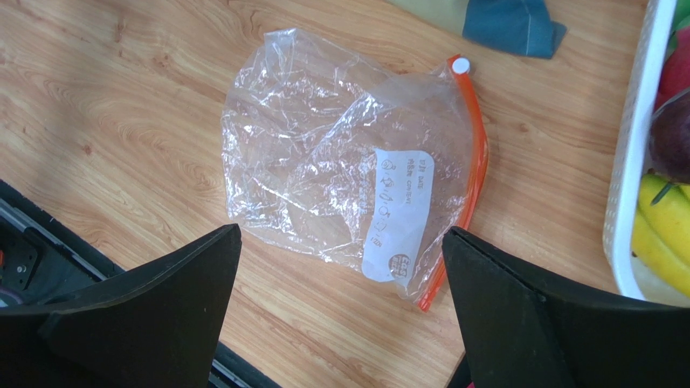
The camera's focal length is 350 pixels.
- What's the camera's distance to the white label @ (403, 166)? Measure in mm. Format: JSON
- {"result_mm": 311}
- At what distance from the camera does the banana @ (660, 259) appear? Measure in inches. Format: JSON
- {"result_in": 10.6}
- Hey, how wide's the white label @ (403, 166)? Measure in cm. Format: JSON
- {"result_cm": 5.0}
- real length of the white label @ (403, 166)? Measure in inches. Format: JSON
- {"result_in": 4.8}
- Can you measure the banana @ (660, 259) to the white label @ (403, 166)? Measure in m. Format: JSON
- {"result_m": 0.211}
